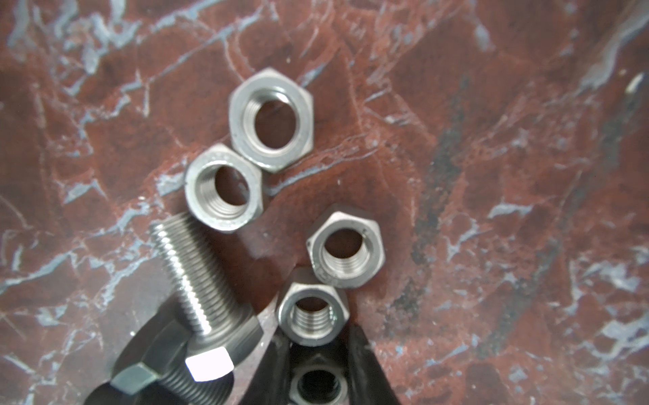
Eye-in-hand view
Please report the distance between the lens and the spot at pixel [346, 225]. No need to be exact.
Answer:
~7 centimeters
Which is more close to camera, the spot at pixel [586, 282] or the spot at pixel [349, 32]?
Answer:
The spot at pixel [349, 32]
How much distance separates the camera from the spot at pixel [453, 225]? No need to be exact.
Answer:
~8 centimeters
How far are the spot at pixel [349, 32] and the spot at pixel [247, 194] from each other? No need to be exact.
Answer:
~6 centimeters
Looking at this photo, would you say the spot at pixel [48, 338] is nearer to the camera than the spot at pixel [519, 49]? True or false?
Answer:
False
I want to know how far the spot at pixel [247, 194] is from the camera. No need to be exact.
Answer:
~8 centimeters
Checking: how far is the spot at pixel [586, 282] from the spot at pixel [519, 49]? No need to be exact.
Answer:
~9 centimeters
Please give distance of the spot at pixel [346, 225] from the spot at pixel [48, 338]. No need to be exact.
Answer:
~14 centimeters
